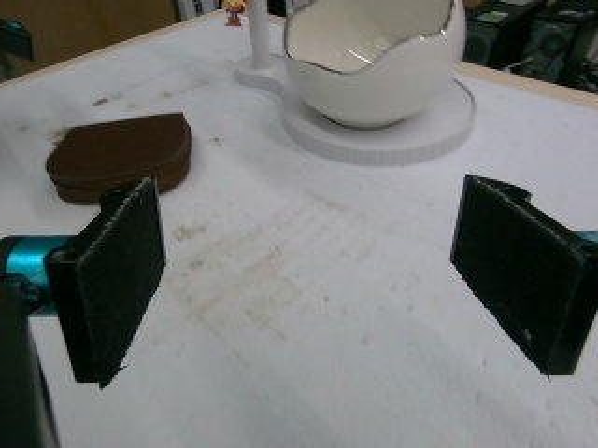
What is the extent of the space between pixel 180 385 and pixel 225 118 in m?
0.26

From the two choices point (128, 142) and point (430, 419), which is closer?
point (430, 419)

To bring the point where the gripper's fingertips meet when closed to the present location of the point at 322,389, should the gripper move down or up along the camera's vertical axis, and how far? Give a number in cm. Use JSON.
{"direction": "down", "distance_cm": 7.0}

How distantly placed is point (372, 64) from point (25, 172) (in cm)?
29.4

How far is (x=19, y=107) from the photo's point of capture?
425 millimetres

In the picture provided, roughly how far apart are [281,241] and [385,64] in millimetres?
133

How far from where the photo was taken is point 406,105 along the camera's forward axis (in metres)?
0.30

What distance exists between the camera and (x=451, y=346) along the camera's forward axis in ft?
0.67

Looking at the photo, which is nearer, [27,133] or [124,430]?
[124,430]

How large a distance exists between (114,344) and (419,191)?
247mm

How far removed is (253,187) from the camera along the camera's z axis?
30.2 centimetres

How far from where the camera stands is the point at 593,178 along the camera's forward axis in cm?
29.4

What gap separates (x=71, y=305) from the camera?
7.0 centimetres

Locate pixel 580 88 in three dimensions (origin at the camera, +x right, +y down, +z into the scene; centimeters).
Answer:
(113.9, -55.1, 170.3)

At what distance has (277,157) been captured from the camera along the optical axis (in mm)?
329

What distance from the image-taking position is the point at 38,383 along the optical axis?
0.05m

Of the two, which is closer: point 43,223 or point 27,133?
point 43,223

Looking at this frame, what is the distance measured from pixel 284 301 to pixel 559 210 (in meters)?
0.19

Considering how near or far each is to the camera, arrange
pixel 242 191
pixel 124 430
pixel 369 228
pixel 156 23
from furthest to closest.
pixel 156 23 > pixel 242 191 > pixel 369 228 > pixel 124 430

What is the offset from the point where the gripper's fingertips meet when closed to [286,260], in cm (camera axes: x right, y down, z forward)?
(-1.0, 1.6, 13.5)

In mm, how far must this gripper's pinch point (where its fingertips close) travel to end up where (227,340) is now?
117

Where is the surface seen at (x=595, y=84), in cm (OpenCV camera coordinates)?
(118.2, -55.8, 168.2)

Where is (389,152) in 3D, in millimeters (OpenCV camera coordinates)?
(67, -54, 306)

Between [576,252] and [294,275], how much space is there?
176 mm

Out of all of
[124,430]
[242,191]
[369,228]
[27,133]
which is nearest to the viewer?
[124,430]

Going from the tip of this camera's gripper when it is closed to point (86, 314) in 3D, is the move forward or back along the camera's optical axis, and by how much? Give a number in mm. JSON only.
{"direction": "back", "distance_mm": 42}

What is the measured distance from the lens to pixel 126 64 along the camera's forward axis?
49.8cm
